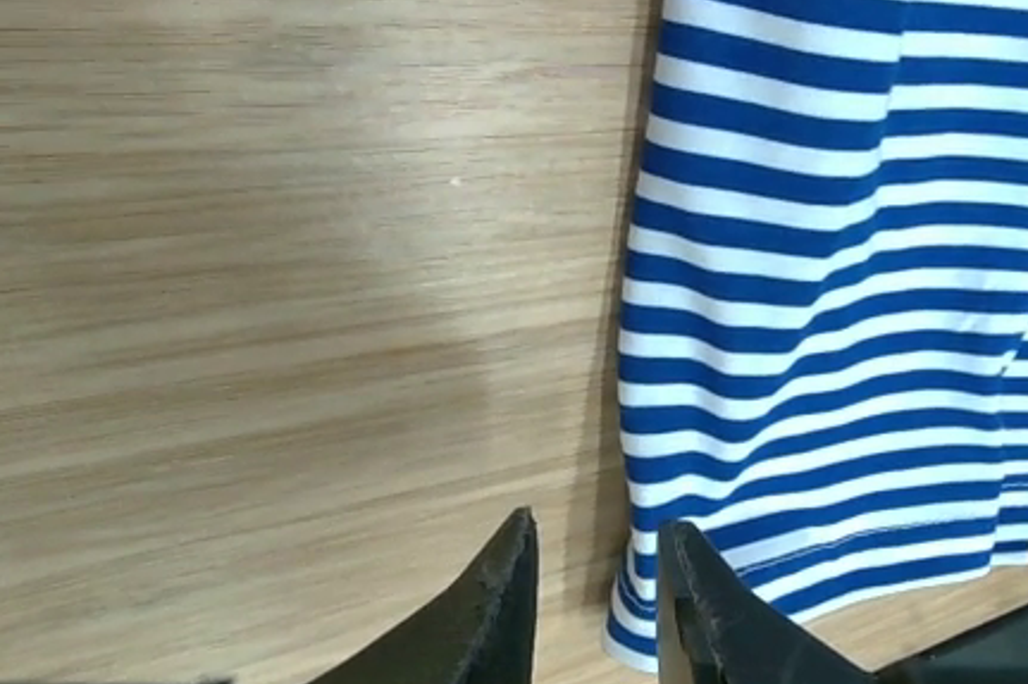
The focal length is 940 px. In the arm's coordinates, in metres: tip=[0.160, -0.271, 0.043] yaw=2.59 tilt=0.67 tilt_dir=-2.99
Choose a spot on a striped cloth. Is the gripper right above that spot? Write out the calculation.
Striped cloth: at (931, 46)
Spot straight below the gripper: (506, 446)
Gap right in the image ≈ 0.084 m
Gap up in the image ≈ 0.068 m
Image right, in the arm's axes = (cos(yaw), sin(yaw)) = (cos(2.59), sin(2.59)) = (-0.852, 0.524)
Image up, in the arm's axes = (-sin(yaw), cos(yaw)) = (-0.524, -0.852)
Move = gap right × image right + gap up × image up = 0.084 × (-0.852, 0.524) + 0.068 × (-0.524, -0.852) = (-0.107, -0.014) m
Goal = tip + move = (0.160, -0.271) + (-0.107, -0.014) = (0.053, -0.285) m
Distance to move = √((-0.107)² + (-0.014)²) = 0.108 m
Lined up (within 0.02 m)? 0.108 ≥ 0.02, so no
